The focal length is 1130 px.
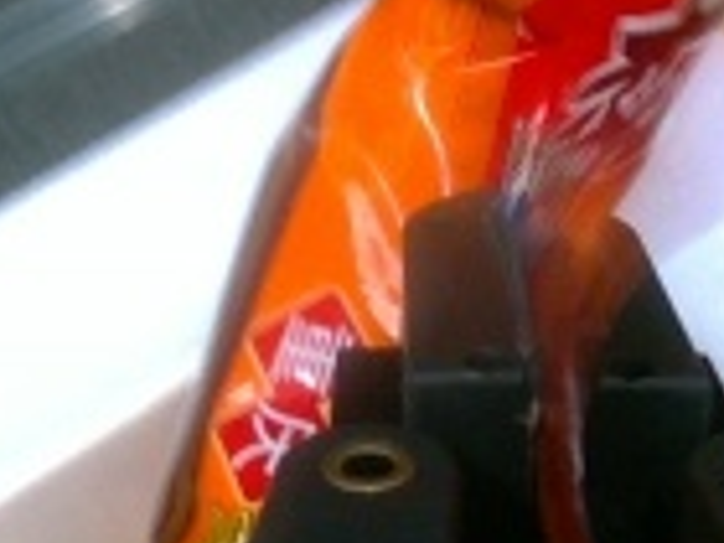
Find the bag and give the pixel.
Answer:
(519, 59)

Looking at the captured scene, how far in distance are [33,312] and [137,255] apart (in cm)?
3.0

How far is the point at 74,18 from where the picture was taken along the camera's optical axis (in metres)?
1.182

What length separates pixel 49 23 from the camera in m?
1.180

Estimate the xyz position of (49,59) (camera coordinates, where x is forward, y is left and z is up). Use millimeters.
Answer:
(1157, 319, 218)

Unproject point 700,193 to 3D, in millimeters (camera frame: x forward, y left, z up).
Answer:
(315, -96, 22)

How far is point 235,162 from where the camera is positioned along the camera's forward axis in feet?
1.036

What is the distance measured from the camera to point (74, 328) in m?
0.293

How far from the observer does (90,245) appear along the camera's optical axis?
30.4 centimetres

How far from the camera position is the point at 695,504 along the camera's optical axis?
6.9 cm

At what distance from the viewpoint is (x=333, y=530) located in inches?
2.66

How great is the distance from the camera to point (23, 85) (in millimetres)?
1145
